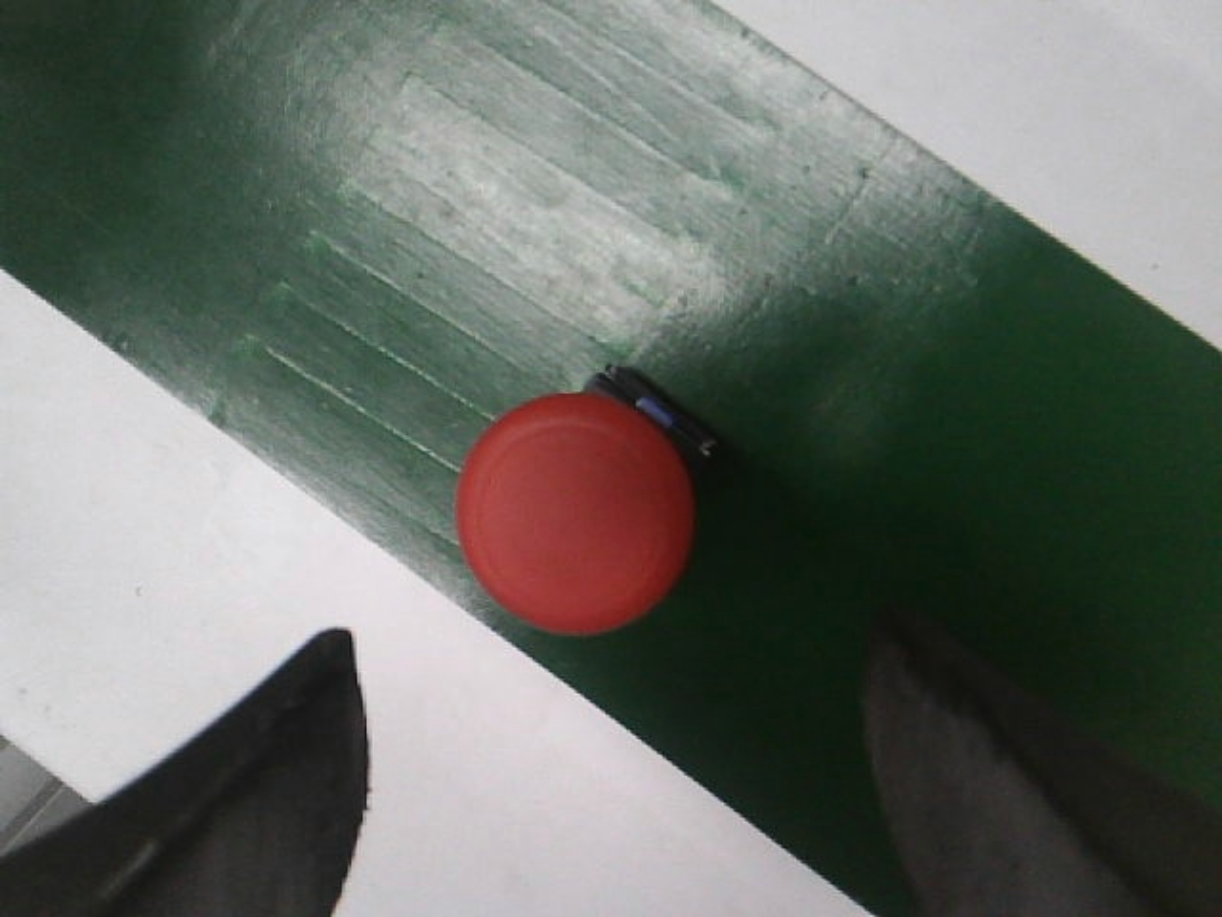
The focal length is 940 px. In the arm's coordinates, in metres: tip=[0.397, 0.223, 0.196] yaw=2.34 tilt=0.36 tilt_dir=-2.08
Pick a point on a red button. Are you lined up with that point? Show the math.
Red button: at (575, 488)
Where the gripper would land: (647, 636)
Offset right in the picture ~ -0.010 m
Offset up in the picture ~ 0.024 m
Picture right, in the arm's axes = (cos(yaw), sin(yaw)) = (cos(2.34), sin(2.34)) = (-0.696, 0.718)
Picture up, in the arm's axes = (-sin(yaw), cos(yaw)) = (-0.718, -0.696)
Move = offset right * picture right + offset up * picture up = -0.010 * (-0.696, 0.718) + 0.024 * (-0.718, -0.696) = (-0.010, -0.024) m
New position = tip + move = (0.397, 0.223) + (-0.010, -0.024) = (0.387, 0.199) m
Length of the move = sqrt((-0.010)**2 + (-0.024)**2) = 0.026 m
Lined up (within 0.02 m)? 0.026 >= 0.02, so no
